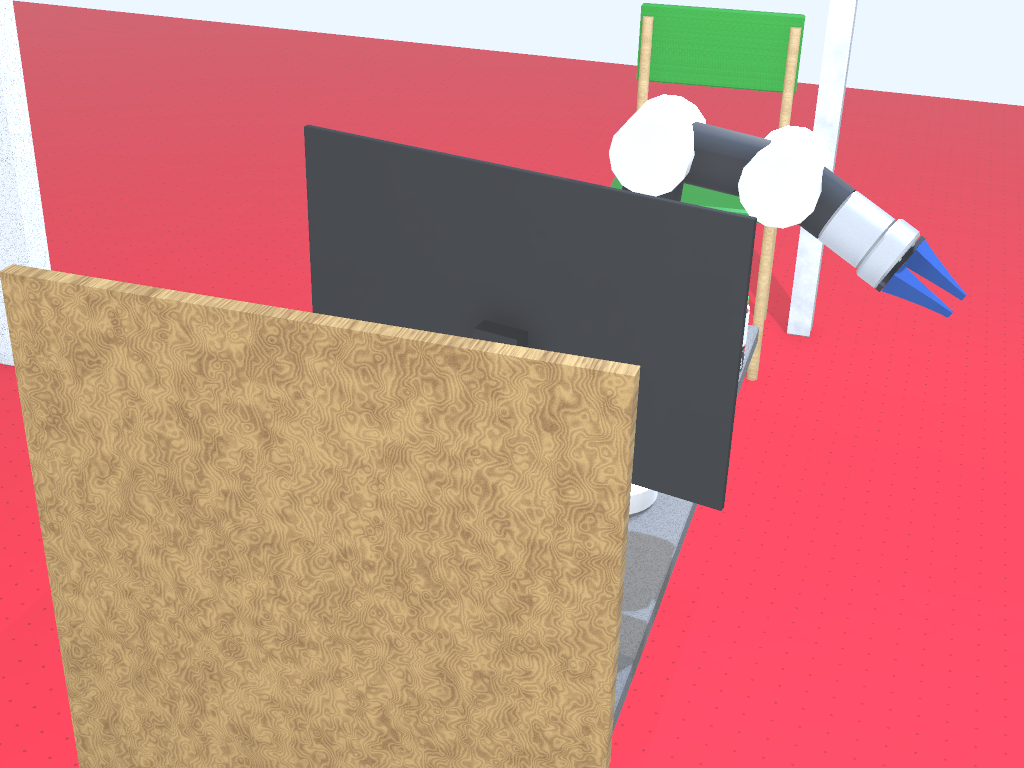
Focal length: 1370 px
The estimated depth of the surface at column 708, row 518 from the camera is 296 cm.
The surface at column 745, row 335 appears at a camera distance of 202 cm.
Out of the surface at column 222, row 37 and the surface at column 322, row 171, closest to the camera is the surface at column 322, row 171.
